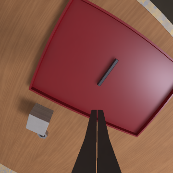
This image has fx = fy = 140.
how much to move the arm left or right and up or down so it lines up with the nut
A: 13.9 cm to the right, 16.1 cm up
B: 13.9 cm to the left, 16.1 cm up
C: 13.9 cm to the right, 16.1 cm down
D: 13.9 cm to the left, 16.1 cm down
D

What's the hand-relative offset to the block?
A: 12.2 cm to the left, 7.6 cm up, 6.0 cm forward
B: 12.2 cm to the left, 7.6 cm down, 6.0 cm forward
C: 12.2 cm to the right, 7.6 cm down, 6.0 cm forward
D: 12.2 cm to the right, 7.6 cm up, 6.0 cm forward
B

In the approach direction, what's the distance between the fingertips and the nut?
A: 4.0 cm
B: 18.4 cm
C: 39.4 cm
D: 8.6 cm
D

